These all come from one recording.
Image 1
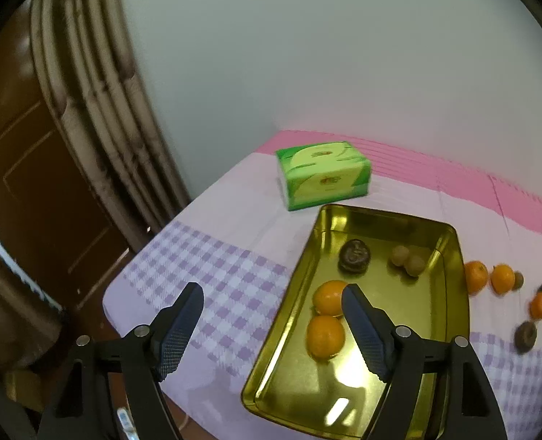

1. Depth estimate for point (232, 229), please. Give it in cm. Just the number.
32.8
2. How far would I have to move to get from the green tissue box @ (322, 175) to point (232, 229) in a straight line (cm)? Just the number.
15.3
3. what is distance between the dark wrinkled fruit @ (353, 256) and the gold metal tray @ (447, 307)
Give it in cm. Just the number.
13.1
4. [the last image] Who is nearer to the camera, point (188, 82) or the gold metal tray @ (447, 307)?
gold metal tray @ (447, 307)
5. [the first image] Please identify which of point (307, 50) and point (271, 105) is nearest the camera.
point (307, 50)
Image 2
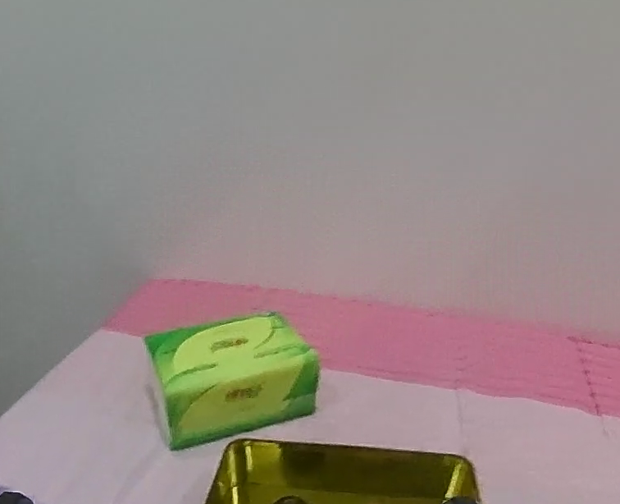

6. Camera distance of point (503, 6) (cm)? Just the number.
46.4
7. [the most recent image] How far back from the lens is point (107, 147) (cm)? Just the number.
63.6
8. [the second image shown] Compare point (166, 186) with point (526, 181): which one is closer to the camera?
point (526, 181)
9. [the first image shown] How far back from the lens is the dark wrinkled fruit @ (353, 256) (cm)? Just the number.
23.5
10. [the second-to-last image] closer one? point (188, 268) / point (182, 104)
point (188, 268)
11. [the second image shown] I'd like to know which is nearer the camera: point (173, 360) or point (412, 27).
point (173, 360)
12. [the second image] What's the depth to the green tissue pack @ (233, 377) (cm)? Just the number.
38.4
